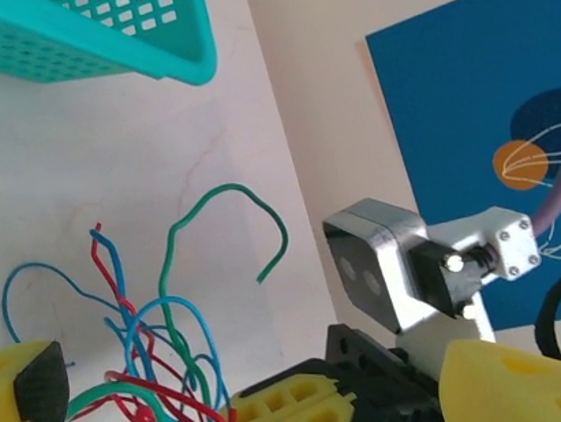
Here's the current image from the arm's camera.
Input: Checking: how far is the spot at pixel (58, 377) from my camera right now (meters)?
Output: 0.092 meters
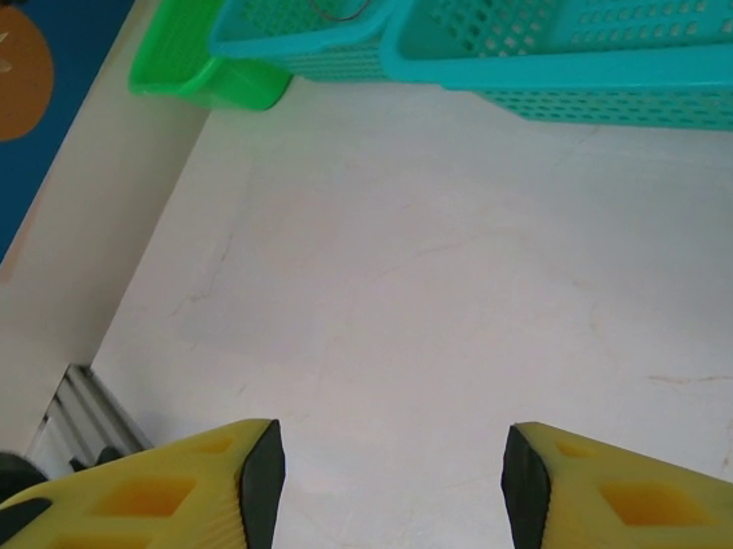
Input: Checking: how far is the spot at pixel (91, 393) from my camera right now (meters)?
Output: 0.645 meters
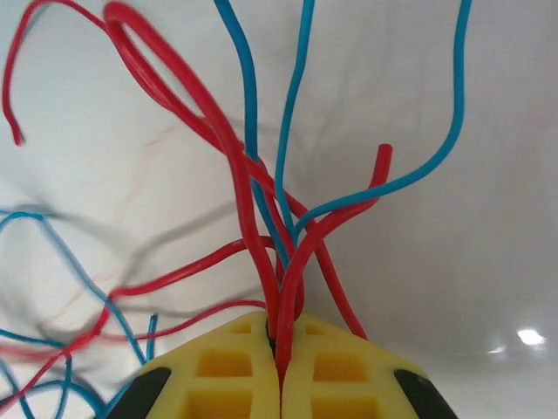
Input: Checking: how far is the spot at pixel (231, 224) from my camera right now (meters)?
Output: 0.104 meters
